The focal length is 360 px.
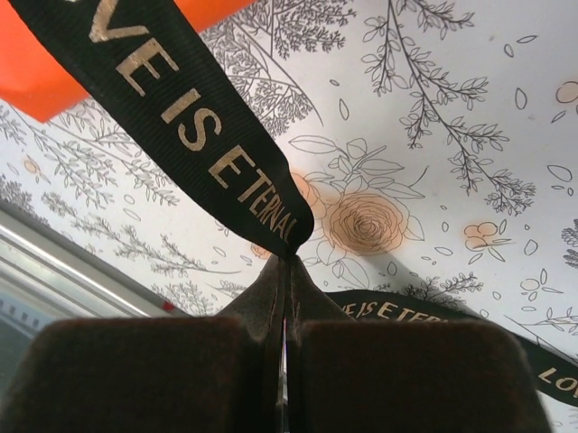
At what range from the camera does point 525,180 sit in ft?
0.466

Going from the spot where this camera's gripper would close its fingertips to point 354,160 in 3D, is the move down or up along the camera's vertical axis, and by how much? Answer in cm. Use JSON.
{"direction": "up", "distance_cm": 4.3}

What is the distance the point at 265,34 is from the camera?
132mm

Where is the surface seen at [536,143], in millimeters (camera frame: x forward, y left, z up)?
(133, -93, 27)

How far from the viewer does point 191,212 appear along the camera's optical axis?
0.196 meters

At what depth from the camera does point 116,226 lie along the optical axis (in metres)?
0.219

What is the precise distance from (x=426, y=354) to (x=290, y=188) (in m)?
0.088

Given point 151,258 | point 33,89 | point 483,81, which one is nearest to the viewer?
point 483,81

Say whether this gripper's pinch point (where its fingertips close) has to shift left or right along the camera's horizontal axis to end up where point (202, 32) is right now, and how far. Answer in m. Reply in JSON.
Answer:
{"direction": "left", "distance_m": 0.033}

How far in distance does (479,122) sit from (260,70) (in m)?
0.086

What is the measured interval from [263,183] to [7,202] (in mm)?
214

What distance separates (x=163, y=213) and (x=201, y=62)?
0.136 metres

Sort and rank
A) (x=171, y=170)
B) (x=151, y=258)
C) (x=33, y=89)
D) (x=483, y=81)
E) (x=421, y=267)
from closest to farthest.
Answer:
(x=171, y=170) < (x=483, y=81) < (x=33, y=89) < (x=421, y=267) < (x=151, y=258)

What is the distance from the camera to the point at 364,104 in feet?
0.457

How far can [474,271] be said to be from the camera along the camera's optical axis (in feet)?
0.574

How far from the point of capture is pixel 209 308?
0.247 meters

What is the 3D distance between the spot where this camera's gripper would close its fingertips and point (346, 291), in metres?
0.065

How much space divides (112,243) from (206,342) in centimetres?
22.4

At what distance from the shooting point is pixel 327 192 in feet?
0.551

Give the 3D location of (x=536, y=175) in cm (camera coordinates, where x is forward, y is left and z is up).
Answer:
(14.0, -9.8, 1.6)

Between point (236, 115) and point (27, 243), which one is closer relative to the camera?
point (236, 115)

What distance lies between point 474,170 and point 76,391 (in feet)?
0.498

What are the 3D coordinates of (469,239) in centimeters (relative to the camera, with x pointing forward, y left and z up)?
(16.5, -8.3, -1.1)

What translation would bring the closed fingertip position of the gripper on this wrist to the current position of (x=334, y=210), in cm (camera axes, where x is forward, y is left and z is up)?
(2.4, -2.3, 2.1)

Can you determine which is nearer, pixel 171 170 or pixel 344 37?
pixel 171 170

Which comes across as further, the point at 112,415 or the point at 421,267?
the point at 421,267

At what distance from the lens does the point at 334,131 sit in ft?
0.488
